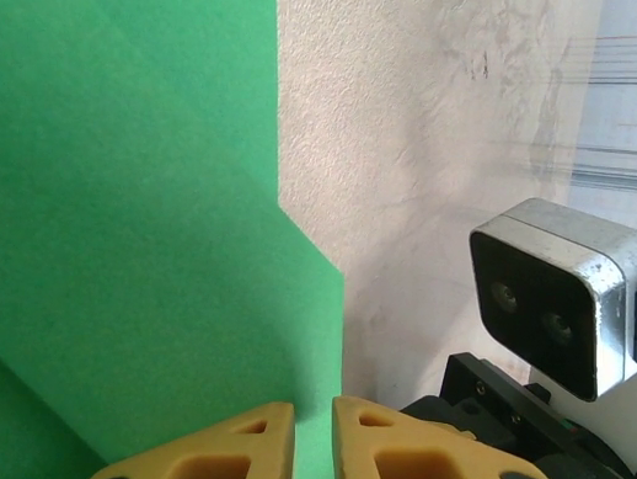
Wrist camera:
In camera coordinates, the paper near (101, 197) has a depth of 0.061m.
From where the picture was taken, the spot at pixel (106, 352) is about 0.066m away.
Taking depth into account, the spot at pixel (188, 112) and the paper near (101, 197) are 0.018m apart.
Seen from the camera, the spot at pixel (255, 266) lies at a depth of 0.085m.
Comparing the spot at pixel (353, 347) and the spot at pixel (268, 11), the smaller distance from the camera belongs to the spot at pixel (268, 11).
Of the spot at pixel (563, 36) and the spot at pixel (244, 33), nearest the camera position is the spot at pixel (244, 33).
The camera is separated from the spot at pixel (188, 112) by 0.070m.
